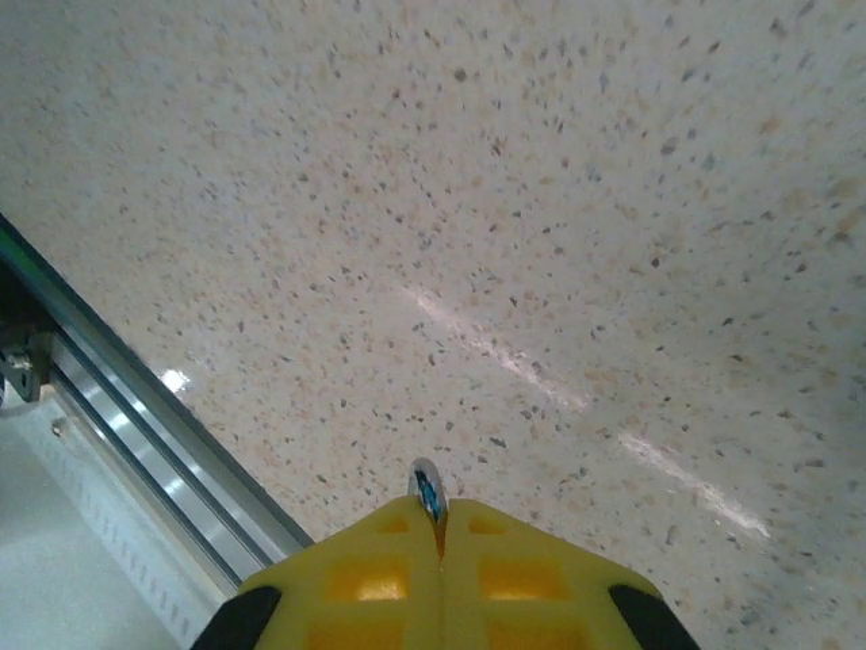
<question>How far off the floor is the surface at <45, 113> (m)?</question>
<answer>approx. 0.000 m</answer>
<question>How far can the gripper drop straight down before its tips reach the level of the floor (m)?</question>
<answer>approx. 0.071 m</answer>
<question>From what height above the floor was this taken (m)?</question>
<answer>approx. 0.142 m</answer>
